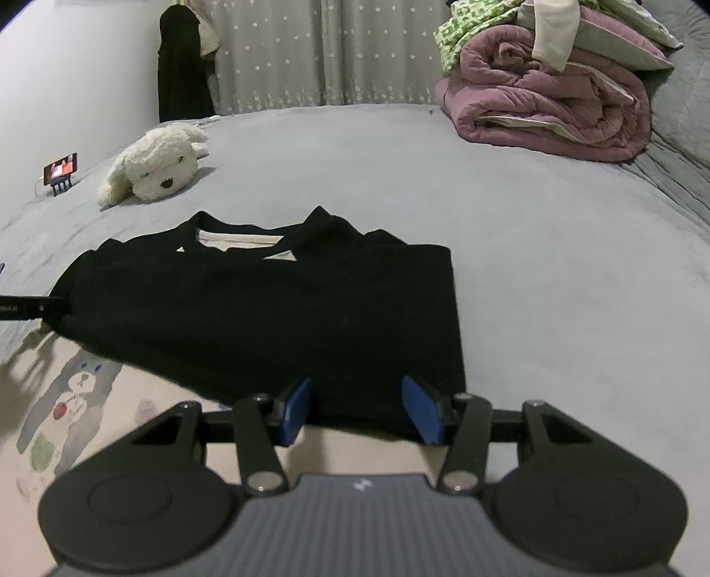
distance camera to the surface at (593, 315)	8.3 inches
nearer item, the surface at (309, 344) vs the surface at (246, 384)	The surface at (246, 384)
the surface at (341, 62) depth estimate	70.1 inches
